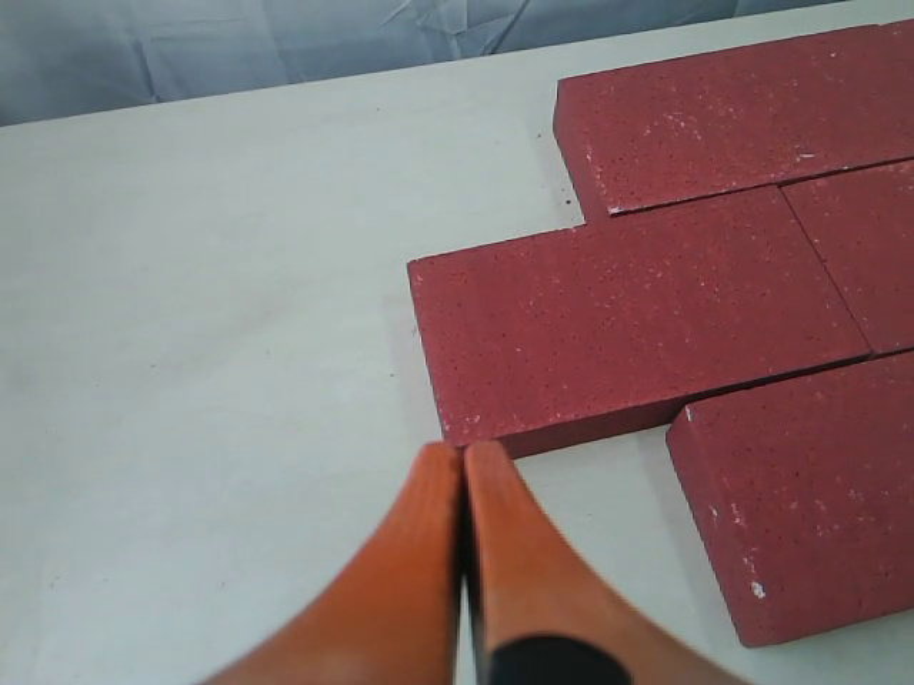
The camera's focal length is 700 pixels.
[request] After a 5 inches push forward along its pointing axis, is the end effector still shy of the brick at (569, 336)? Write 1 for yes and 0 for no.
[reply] 1
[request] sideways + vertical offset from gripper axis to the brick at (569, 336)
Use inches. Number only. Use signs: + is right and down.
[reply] [2.5, 3.1]
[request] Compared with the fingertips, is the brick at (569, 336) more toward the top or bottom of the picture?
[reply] top
